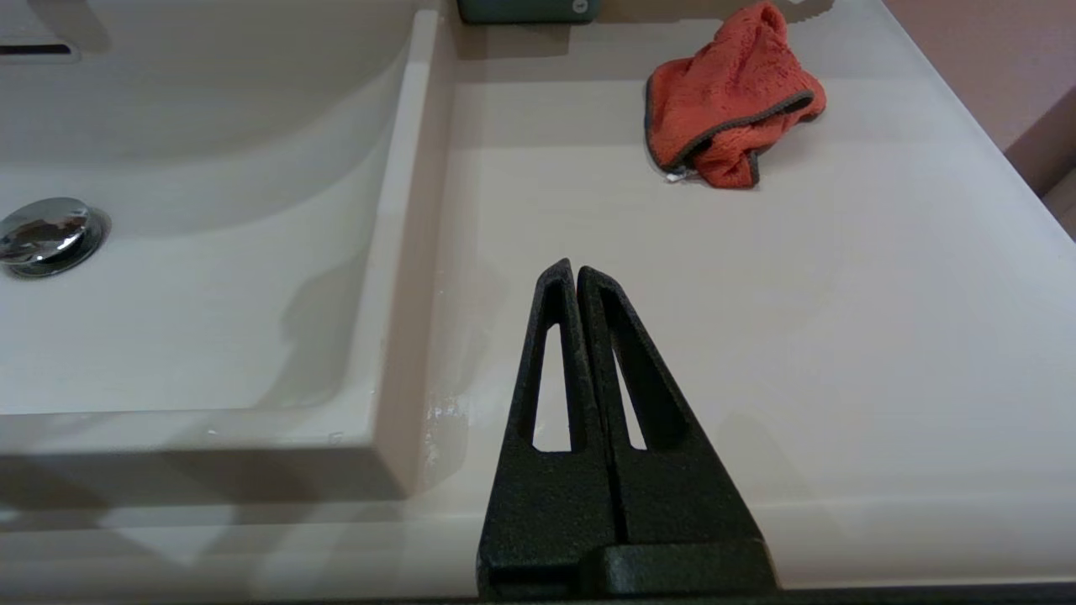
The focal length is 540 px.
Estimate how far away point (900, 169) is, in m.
0.34
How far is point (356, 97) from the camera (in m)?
0.40
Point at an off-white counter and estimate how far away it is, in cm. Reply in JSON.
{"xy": [756, 318], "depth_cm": 28.3}
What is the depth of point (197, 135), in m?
0.43
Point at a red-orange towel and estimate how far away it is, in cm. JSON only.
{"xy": [729, 127], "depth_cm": 31.9}
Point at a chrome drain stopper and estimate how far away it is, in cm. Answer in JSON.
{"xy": [41, 233], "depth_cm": 40.2}
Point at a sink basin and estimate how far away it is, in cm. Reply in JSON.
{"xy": [192, 318], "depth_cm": 33.9}
